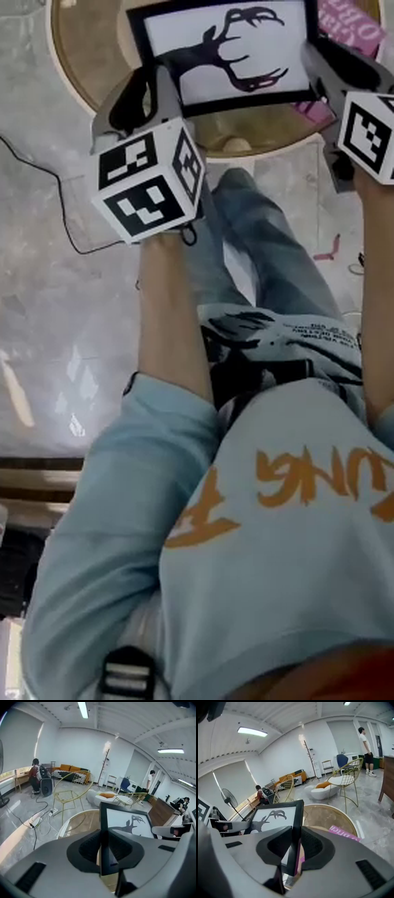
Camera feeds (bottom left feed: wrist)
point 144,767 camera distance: 2.6m.
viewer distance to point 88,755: 2.5m.
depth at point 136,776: 2.9m.
